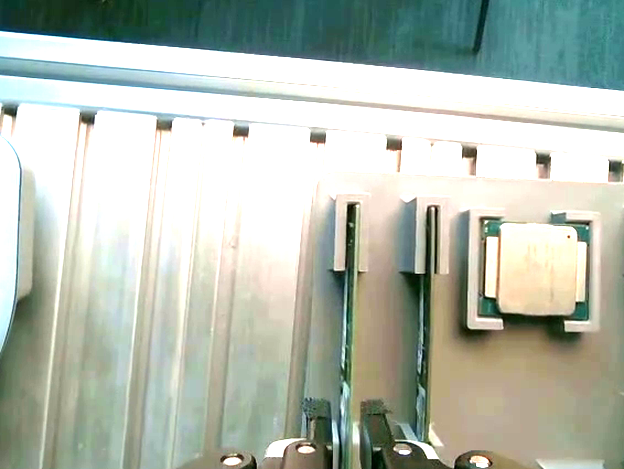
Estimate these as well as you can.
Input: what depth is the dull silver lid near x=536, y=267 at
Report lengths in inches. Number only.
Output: 7.9
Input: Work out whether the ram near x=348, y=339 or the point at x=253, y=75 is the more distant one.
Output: point at x=253, y=75
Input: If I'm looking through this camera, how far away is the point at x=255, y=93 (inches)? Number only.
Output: 9.2
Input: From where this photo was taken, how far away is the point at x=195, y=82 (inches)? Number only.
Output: 9.1
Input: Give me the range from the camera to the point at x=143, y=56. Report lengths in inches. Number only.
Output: 9.1
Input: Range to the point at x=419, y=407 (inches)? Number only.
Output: 8.0
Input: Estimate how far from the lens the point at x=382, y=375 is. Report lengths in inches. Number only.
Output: 8.3
